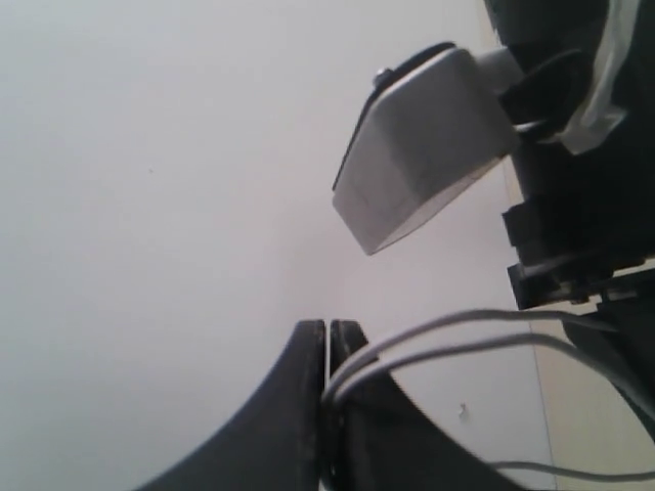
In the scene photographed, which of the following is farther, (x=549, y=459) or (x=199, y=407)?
(x=549, y=459)

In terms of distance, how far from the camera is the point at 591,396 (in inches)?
24.12

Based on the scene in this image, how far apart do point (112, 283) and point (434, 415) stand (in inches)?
16.80

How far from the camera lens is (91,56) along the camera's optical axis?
0.67 m

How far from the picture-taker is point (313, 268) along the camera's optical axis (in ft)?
2.17

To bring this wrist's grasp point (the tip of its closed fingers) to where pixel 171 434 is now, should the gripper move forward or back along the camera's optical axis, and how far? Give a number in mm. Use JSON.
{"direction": "forward", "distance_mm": 440}

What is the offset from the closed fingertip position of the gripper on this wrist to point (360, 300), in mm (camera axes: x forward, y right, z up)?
(545, 45, -70)

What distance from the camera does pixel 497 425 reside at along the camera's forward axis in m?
0.66

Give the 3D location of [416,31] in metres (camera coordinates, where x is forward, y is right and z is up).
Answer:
(0.852, 0.152, 0.322)

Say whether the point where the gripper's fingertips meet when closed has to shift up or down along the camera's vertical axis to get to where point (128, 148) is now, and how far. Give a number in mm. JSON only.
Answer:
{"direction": "up", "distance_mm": 126}

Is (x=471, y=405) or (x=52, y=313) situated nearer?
(x=52, y=313)

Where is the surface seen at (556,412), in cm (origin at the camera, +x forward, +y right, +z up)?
(66.8, 30.3, -24.9)

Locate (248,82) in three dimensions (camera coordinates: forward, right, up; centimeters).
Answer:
(72.4, -11.1, 20.1)

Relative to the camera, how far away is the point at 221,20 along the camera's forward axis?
2.443 feet

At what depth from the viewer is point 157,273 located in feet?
1.99

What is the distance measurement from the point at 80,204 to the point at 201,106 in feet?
0.66

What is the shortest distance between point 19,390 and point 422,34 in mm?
762

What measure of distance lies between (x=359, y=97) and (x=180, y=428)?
51.5 centimetres

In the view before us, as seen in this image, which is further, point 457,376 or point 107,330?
point 457,376

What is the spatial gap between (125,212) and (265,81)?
0.27m

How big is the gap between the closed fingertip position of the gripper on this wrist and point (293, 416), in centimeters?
4.4

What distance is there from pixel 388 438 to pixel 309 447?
0.01 metres

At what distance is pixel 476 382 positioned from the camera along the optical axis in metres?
0.67

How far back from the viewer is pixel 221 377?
590 millimetres

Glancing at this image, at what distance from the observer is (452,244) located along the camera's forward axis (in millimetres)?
732
